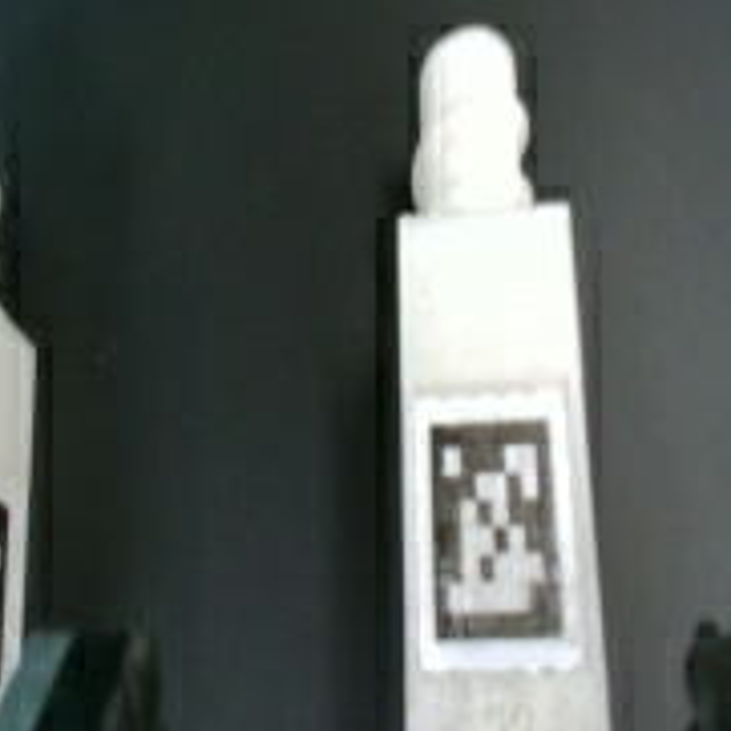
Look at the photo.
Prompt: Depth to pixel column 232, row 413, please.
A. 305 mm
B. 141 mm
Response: B.

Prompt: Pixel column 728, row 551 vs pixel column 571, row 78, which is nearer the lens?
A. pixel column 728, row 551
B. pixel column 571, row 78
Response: A.

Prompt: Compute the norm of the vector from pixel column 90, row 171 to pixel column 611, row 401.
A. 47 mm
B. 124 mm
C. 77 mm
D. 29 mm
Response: B.

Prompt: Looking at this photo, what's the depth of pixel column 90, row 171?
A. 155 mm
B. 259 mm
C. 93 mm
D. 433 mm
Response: A.

